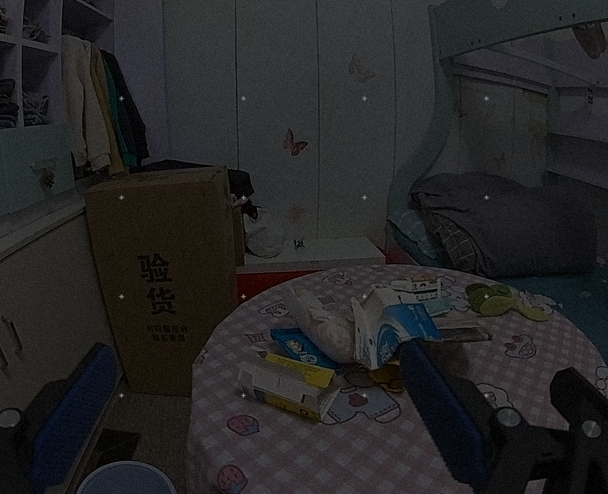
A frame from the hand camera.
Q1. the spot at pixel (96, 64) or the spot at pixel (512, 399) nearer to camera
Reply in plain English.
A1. The spot at pixel (512, 399) is the nearer one.

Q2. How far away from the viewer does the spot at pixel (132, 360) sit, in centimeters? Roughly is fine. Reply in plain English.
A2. That's 115 cm.

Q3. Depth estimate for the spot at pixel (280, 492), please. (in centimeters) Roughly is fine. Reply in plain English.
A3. Estimated at 23 cm.

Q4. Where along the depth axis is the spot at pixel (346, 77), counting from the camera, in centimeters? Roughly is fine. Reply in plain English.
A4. About 157 cm from the camera.

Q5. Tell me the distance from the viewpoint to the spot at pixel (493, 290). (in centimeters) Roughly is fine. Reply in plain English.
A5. The spot at pixel (493, 290) sits about 50 cm away.

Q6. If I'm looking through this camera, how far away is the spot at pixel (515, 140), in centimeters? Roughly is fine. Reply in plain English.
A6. 174 cm from the camera.

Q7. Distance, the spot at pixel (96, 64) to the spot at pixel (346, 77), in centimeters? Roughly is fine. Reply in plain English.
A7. Best guess: 115 cm.

